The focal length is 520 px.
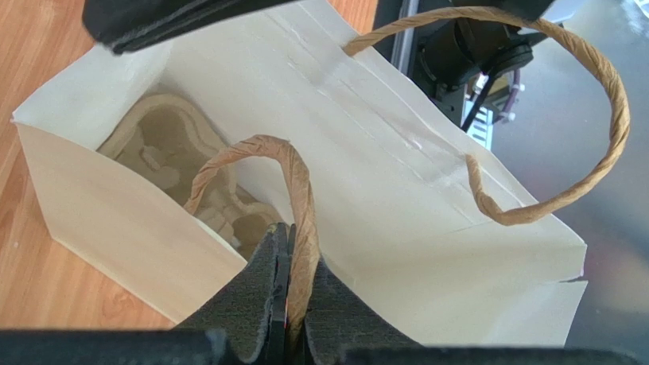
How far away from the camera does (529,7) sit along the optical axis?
0.314ft

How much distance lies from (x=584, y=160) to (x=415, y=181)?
457 millimetres

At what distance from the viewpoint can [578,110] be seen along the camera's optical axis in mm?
673

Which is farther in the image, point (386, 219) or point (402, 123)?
point (386, 219)

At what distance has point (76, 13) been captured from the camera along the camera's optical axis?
1.391ft

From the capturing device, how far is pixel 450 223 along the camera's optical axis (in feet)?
0.993

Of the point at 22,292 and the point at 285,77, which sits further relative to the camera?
the point at 22,292

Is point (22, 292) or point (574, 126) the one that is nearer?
point (22, 292)

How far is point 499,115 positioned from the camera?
60.7cm

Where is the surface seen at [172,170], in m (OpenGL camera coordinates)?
(-0.110, 0.009, -0.365)

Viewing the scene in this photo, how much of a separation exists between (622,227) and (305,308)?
0.682 metres

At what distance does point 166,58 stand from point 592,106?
1.910 feet

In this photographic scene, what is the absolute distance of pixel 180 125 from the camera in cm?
34.8

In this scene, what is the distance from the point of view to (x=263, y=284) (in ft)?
0.321

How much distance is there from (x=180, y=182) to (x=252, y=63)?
0.126 metres

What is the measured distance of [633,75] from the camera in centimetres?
73.5

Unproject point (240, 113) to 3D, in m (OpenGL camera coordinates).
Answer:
(-0.054, 0.044, -0.325)

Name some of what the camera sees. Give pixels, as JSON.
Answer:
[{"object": "white paper bag", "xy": [110, 230]}]
